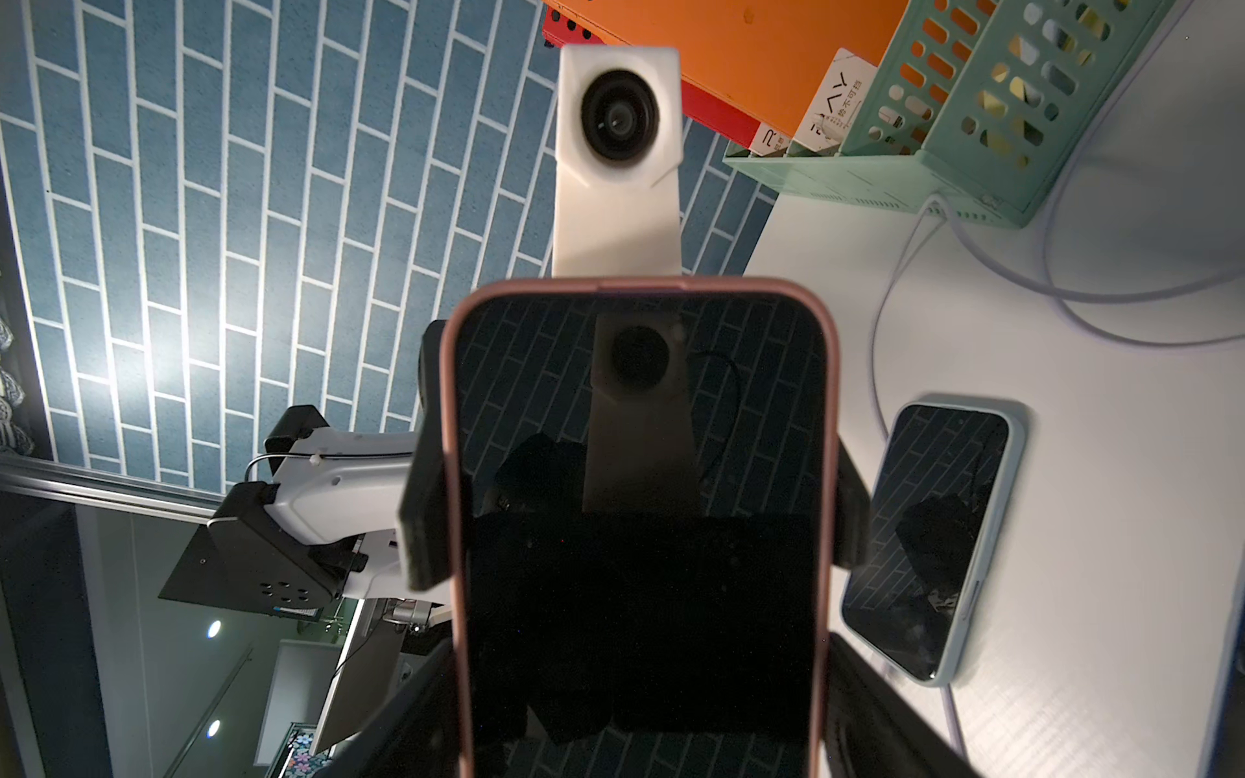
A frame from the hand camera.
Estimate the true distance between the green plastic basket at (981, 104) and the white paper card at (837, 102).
roughly 11.5 centimetres
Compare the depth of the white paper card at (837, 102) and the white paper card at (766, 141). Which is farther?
the white paper card at (766, 141)
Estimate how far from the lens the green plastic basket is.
roughly 23.5 centimetres
